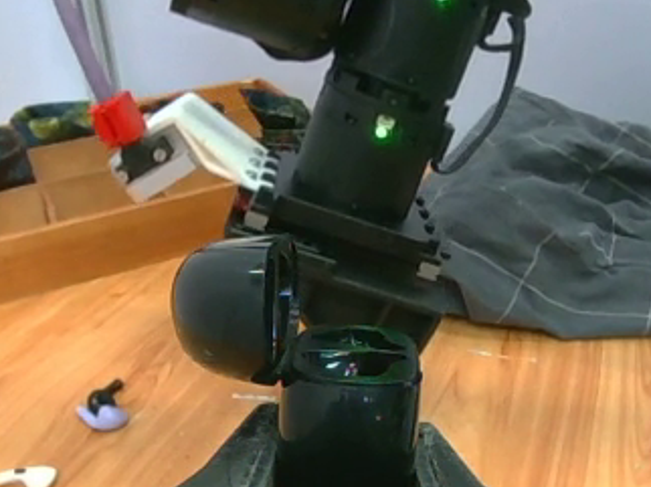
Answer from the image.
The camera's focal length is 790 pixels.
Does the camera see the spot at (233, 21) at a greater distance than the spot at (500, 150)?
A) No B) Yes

A) No

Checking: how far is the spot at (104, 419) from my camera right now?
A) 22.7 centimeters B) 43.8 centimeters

B) 43.8 centimeters

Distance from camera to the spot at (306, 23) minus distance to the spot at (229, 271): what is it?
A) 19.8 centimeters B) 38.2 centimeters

A) 19.8 centimeters

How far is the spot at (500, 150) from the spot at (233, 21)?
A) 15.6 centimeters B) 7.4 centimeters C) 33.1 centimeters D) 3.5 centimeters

C) 33.1 centimeters

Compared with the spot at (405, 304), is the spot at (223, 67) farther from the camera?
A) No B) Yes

B) Yes

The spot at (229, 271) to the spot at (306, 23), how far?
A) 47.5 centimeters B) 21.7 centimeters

B) 21.7 centimeters

